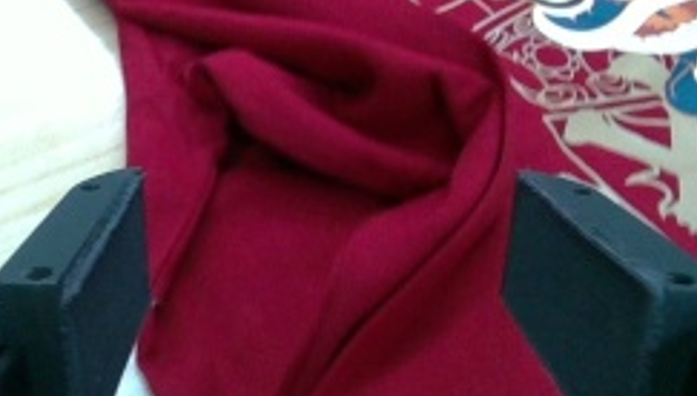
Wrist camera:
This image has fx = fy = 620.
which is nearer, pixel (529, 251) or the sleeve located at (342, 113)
That would be pixel (529, 251).
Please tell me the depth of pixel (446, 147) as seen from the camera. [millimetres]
Maybe 196 mm.
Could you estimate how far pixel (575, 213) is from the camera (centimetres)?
About 9.0 cm from the camera.
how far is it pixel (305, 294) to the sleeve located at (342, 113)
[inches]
I get 2.3 in.
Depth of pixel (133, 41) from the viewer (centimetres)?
Approximately 21.9 cm.
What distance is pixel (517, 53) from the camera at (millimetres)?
Pixel (517, 53) sits about 241 mm away.
